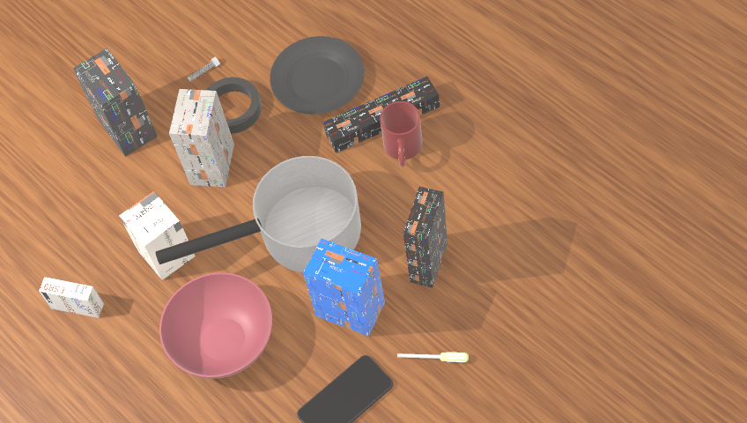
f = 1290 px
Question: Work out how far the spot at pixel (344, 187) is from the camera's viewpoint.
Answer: 2.15 m

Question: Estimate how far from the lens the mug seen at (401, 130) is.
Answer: 2.24 m

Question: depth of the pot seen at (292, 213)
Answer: 2.18 m

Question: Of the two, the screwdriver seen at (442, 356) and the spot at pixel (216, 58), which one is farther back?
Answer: the spot at pixel (216, 58)

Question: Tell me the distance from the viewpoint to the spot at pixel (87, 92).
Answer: 2.19 m

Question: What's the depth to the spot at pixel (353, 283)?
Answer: 1.93 m

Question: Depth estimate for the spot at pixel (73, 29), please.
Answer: 2.41 m

